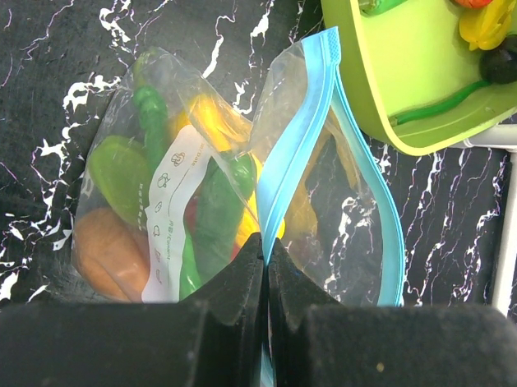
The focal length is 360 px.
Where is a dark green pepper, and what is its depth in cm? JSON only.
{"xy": [219, 203], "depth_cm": 19.0}
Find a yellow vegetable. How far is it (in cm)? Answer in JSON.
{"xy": [486, 22], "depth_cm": 46.2}
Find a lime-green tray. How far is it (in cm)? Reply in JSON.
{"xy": [408, 65], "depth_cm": 46.6}
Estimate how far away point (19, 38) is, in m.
0.280
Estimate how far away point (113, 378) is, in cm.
2.9
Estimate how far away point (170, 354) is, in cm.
3.1
